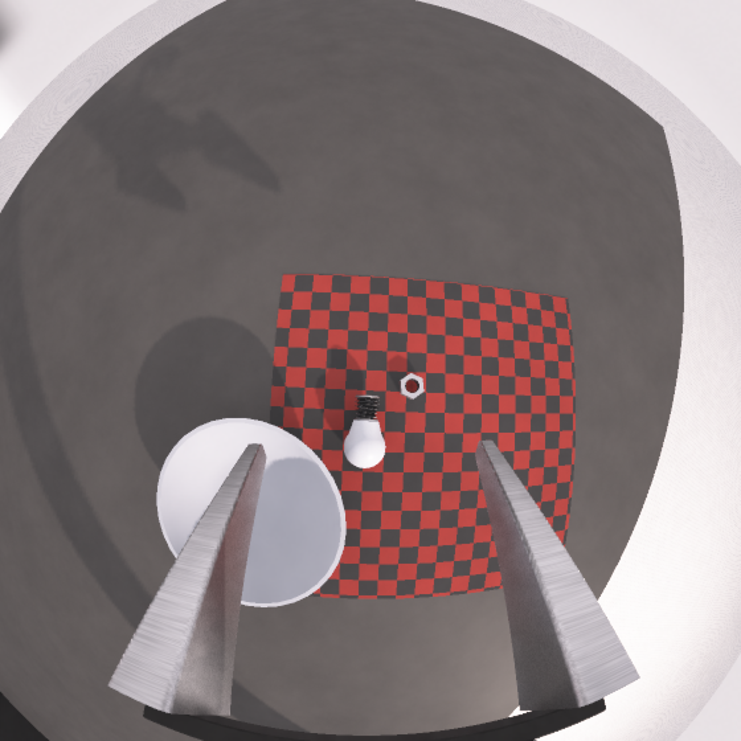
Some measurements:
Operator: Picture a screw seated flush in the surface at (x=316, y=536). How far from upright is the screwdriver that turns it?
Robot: 44°
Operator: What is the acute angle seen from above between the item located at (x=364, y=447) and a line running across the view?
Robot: 87°
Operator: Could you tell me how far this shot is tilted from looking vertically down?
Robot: 9°
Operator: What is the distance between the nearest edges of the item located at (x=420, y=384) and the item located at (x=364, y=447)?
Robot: 1.7 cm
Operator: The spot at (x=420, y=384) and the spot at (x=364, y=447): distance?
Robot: 6.1 cm
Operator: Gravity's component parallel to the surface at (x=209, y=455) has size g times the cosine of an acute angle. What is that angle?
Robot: 42°
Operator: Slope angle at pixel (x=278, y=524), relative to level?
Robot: 0°
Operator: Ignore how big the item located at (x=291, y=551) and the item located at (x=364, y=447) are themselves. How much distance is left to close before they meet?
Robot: 1.8 cm
